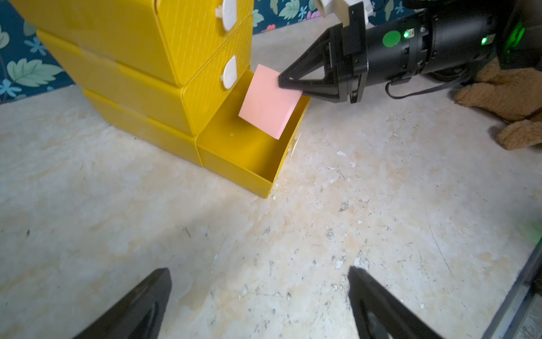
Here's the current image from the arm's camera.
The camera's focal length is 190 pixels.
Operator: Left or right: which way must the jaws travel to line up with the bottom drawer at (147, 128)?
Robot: left
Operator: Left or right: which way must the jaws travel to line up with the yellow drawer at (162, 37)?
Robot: left
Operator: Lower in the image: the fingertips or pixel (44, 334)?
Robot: pixel (44, 334)
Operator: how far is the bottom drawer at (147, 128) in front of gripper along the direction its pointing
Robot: 21.9 centimeters
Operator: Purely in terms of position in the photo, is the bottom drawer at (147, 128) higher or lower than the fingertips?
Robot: higher
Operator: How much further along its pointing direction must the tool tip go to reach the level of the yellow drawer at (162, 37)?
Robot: 11.9 centimeters
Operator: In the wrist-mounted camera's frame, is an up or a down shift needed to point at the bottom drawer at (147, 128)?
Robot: up
